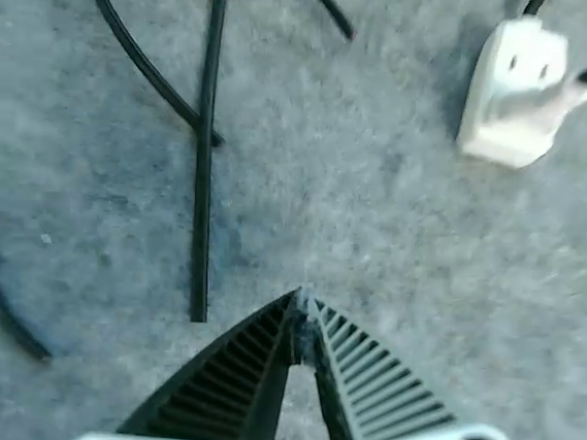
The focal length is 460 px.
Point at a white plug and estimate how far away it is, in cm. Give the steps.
Position in the image: (521, 96)
Edges: (471, 154), (563, 37)
Size in pixels = √((563 − 471)² + (154 − 37)²) = 149 px
Actual size ≈ 6.3 cm
Distance = focal length × actual size / size in pixels = 460 × 6.3 / 149 = 19.4 cm
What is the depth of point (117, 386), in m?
0.224
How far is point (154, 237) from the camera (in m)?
0.244
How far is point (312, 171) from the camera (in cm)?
23.4
